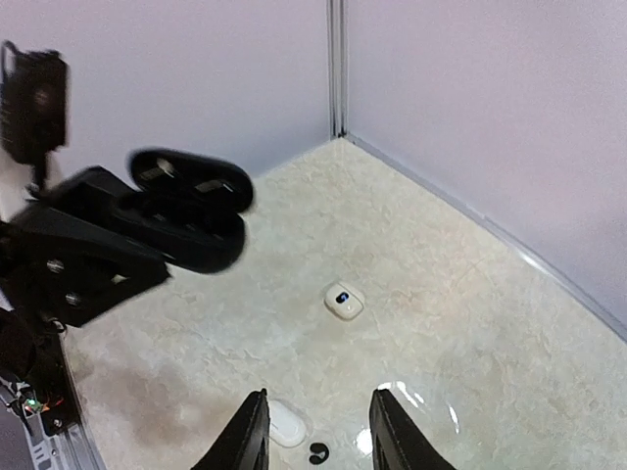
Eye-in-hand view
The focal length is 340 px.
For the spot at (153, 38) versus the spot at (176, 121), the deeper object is the spot at (176, 121).
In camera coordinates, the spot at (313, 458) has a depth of 32.6 cm.
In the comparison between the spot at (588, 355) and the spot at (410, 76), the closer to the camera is the spot at (588, 355).
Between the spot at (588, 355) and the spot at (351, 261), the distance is 41.6 cm.
